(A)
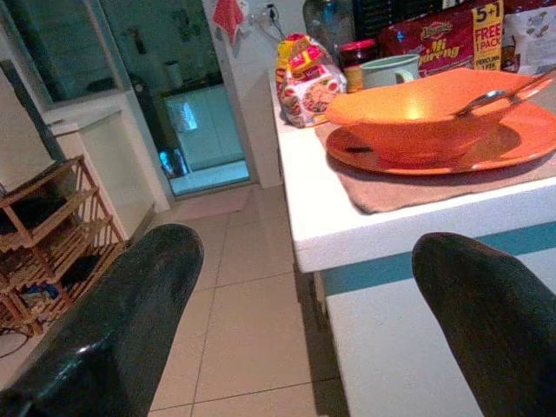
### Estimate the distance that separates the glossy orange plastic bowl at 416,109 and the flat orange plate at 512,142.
11.2 centimeters

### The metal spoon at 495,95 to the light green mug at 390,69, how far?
23.4 centimeters

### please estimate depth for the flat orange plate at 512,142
32.6 centimeters

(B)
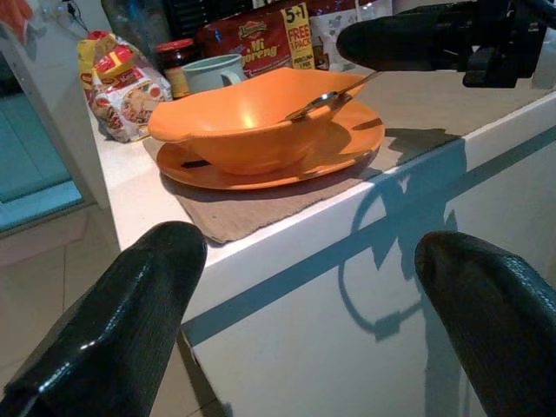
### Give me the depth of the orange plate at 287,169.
29.4 centimeters

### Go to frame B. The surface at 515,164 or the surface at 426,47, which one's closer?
The surface at 426,47

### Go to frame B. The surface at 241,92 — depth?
38.9 centimeters

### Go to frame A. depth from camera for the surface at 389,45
56.5 centimeters

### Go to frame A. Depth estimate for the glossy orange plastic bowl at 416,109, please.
40.5 centimeters

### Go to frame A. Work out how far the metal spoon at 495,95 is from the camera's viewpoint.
25.8 centimeters

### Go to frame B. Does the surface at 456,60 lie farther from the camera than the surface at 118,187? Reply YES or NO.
NO

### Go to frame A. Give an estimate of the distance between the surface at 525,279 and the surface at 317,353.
106.1 centimeters

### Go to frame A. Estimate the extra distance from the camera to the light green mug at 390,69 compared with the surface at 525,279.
40.1 centimeters

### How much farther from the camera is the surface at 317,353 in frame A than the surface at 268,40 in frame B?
49.5 centimeters

